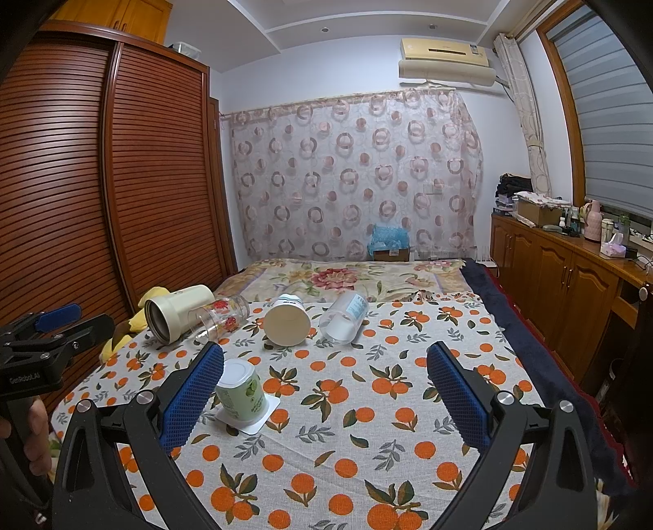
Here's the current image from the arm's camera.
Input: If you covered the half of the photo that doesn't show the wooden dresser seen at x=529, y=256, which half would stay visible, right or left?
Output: right
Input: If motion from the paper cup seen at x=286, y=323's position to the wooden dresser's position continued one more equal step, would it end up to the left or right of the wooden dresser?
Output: right
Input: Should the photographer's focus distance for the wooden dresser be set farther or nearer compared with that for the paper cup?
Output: farther
